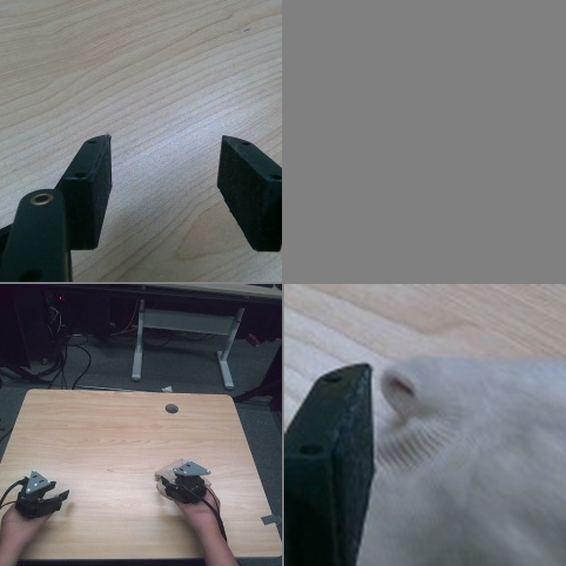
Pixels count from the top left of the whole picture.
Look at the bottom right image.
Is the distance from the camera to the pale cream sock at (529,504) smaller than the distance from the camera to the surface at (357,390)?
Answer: no
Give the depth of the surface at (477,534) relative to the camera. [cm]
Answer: 13.7 cm
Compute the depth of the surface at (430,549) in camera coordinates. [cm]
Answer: 13.1 cm
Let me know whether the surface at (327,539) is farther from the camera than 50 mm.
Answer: yes
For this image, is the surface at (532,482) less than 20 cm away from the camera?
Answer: yes
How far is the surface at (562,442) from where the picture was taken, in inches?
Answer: 5.7 in
